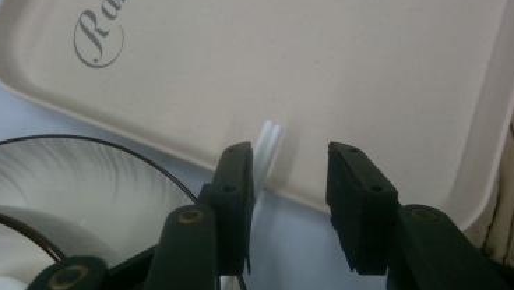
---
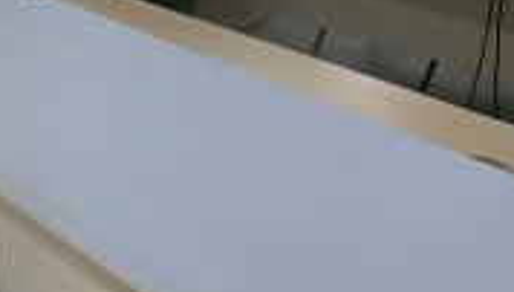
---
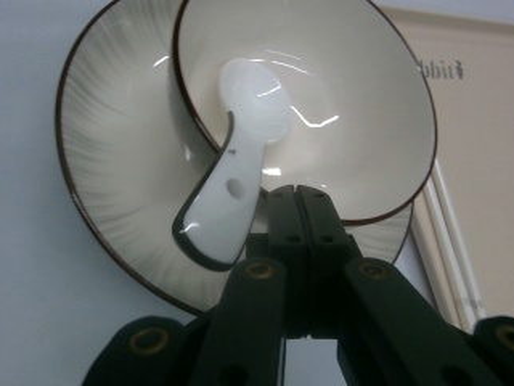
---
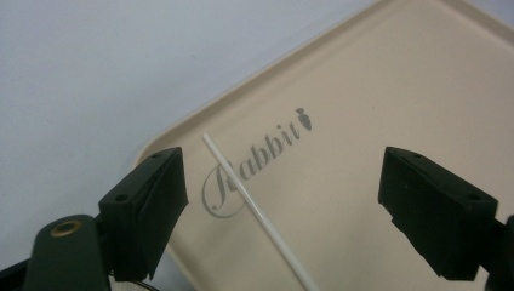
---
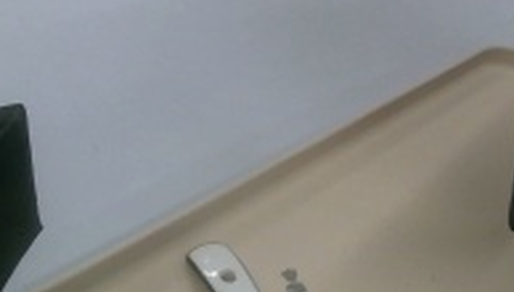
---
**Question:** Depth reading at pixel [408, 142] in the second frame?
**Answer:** 43.9 centimetres

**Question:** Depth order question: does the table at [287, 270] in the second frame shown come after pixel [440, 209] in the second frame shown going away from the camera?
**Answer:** no

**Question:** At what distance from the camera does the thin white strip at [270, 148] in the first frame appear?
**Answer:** 15.3 centimetres

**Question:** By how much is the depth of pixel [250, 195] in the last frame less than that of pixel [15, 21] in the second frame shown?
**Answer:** 34.8 centimetres

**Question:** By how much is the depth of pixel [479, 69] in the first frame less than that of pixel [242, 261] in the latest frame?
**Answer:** 7.1 centimetres

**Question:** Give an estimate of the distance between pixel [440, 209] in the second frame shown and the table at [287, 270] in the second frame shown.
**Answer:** 10.9 centimetres

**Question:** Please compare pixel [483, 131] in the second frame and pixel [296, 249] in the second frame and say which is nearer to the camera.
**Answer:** pixel [296, 249] in the second frame

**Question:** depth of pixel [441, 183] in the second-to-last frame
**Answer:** 7.3 centimetres

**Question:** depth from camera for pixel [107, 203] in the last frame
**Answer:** 23.5 centimetres

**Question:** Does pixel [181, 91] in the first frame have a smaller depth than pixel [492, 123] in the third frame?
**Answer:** yes

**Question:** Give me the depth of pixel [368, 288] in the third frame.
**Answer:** 6.6 centimetres

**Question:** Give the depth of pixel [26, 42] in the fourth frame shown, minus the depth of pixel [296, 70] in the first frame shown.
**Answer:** 4.1 centimetres

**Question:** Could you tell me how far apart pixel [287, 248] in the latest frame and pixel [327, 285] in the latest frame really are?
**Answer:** 2.1 centimetres

